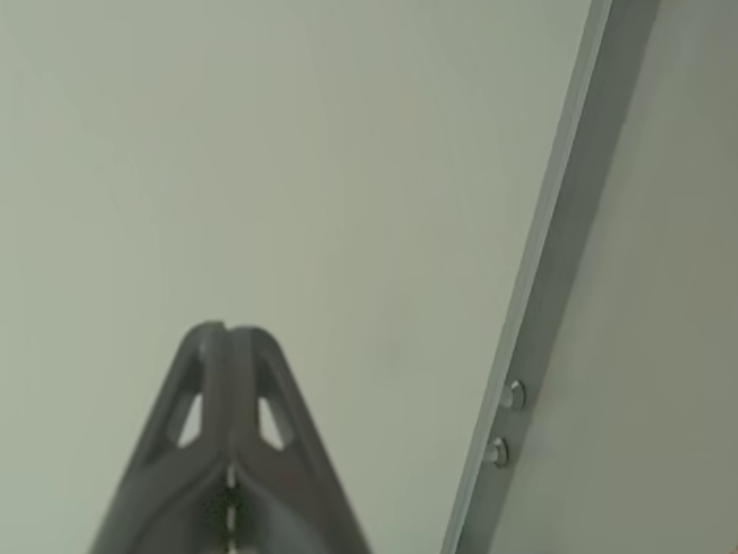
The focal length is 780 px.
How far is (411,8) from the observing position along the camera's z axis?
2.233 ft

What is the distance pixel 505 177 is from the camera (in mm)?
781

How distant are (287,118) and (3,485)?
487mm

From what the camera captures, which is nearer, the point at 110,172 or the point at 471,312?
the point at 110,172

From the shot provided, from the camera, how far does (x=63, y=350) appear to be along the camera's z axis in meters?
0.714

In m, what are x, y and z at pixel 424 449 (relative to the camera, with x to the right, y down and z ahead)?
(0.061, 0.199, 0.924)

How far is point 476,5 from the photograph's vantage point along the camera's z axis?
69.3 centimetres

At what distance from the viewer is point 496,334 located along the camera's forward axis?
0.871 m

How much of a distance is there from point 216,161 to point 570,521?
554 millimetres

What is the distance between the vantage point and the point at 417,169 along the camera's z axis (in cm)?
75.4

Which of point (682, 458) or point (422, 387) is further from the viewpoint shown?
point (422, 387)

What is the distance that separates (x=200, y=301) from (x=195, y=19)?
10.35 inches

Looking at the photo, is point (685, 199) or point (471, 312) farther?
point (471, 312)

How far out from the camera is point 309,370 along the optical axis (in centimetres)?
82.0

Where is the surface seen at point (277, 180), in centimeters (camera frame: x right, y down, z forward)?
(-8.4, -9.0, 71.9)

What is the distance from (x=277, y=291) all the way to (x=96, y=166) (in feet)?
0.724

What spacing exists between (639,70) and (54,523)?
747 mm

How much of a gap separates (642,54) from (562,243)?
0.192 meters

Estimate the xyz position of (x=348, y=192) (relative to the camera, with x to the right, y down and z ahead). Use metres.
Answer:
(-0.020, -0.080, 0.746)

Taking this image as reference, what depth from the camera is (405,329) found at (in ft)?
2.751

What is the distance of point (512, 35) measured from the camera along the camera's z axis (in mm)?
714
